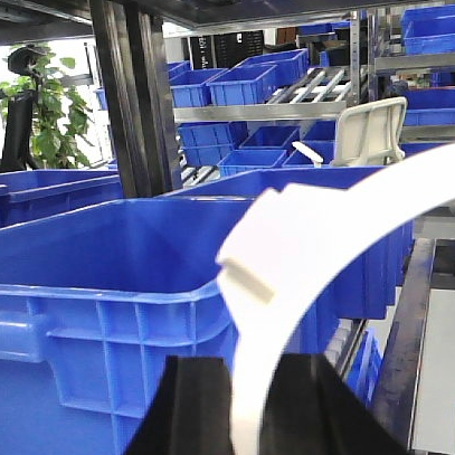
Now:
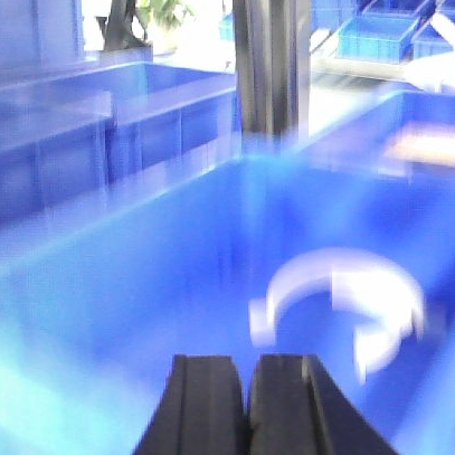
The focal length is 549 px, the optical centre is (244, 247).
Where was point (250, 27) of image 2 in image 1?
[126, 125]
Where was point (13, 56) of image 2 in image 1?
out of view
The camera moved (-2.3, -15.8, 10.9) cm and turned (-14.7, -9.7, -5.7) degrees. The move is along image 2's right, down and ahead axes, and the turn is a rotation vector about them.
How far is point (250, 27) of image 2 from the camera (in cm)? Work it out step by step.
In image 1: (126, 125)
Lens distortion: small
Without the rotation = (126, 125) rotated by (14.7, 9.7, 5.7) degrees = (235, -39)
Disparity in y = -39 - 27 = -66 px
Pixels from centre = -39 - 247 = -286 px
Depth = (focal length · move down - pixels from centre · move ahead) / disparity = (549 · (-15.8) - (-286) · 10.9) / (-66) = (-8674.2 - (-3117.4)) / (-66) = -5556.8 / (-66) = 84.2 cm
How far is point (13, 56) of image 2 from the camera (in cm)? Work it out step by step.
In image 1: out of view, so can't triangulate
Depth by eye ≈ 104.9 cm
